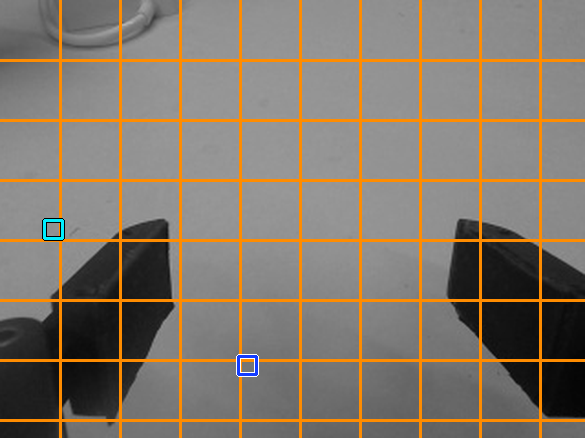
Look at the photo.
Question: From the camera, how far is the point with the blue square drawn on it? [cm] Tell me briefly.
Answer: 12 cm or so.

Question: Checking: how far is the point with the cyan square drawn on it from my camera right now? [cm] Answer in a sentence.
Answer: It's roughly 16 cm from the lens.

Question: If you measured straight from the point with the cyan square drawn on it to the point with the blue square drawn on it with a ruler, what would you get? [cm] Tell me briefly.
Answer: Just about 10 cm.

